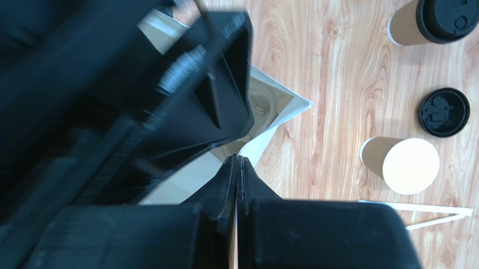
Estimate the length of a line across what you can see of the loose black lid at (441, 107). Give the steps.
Physical span ≈ 8.9 cm
Edges: (436, 90), (451, 135)
Span in the image = sqrt((451 - 436)^2 + (135 - 90)^2) = 47 px
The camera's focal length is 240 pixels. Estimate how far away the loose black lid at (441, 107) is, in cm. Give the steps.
Distance = focal length * physical span / span in the image = 240 * 8.9 / 47 = 45.4 cm
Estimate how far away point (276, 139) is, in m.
0.446
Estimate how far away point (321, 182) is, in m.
0.464
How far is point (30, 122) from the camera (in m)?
0.052
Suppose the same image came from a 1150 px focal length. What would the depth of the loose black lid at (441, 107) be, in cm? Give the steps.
Distance = focal length * physical span / span in the image = 1150 * 8.9 / 47 = 217.8 cm
